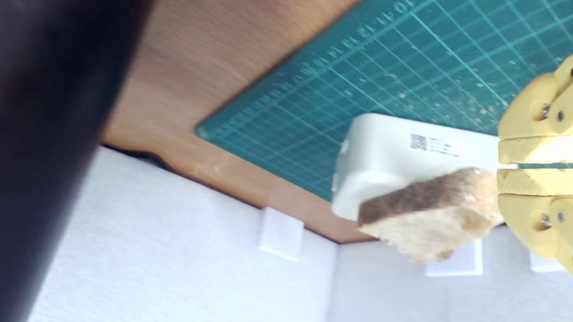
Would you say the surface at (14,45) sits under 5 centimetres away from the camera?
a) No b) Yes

a)

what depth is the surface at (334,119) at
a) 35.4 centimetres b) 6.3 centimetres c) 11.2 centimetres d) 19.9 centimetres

a)

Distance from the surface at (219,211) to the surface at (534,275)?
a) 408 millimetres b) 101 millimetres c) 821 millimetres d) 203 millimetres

a)

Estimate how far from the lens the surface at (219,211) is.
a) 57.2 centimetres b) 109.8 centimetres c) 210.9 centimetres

a)

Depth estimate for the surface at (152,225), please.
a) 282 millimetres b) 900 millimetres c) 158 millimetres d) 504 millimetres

d)

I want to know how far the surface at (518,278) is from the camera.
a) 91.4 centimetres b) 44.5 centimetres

b)

